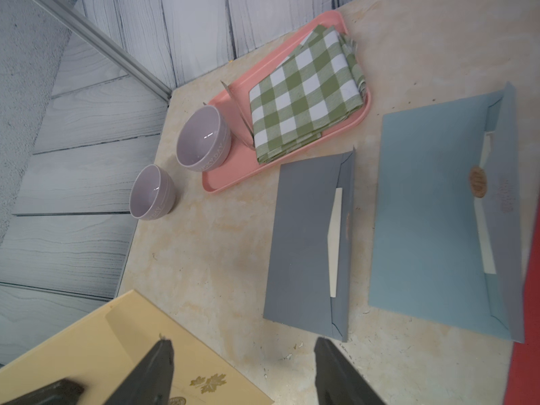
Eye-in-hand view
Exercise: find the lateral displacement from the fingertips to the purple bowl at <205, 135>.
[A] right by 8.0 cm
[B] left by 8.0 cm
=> [B]
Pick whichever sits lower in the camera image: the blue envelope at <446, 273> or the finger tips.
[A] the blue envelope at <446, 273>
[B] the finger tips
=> [B]
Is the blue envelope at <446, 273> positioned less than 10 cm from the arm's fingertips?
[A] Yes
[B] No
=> [B]
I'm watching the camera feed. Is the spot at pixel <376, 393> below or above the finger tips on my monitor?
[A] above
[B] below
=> [B]
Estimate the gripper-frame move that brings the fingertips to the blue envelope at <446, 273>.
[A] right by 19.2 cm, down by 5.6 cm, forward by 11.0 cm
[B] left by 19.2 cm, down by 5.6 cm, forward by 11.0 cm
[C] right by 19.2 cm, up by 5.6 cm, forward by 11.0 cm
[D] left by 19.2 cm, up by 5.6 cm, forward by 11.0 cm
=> [A]
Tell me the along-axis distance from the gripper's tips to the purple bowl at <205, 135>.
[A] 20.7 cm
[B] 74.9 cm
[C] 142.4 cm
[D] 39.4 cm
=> [D]
